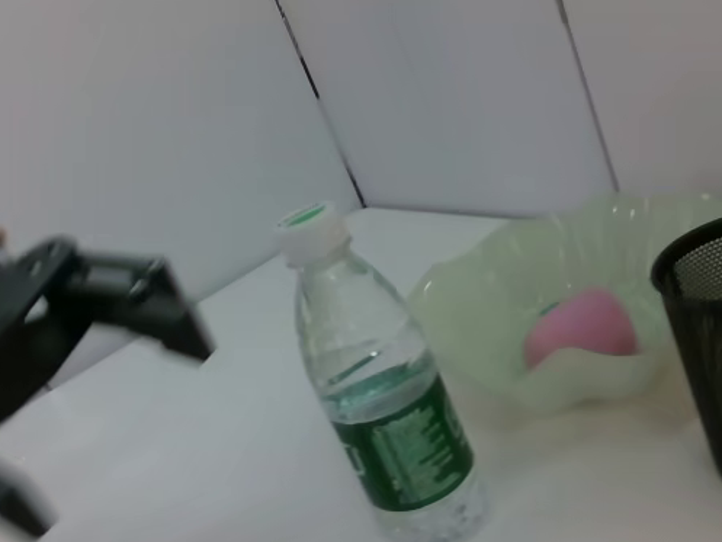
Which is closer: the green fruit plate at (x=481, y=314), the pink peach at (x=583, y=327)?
pink peach
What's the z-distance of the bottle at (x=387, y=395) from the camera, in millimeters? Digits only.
405
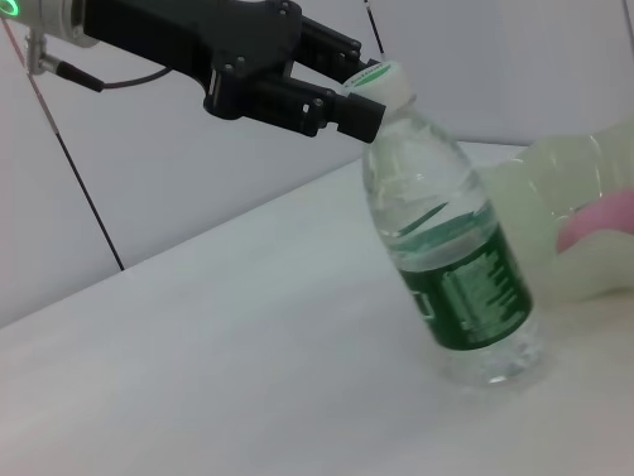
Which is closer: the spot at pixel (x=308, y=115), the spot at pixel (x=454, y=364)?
spot at pixel (x=308, y=115)
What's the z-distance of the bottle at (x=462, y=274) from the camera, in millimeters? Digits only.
386
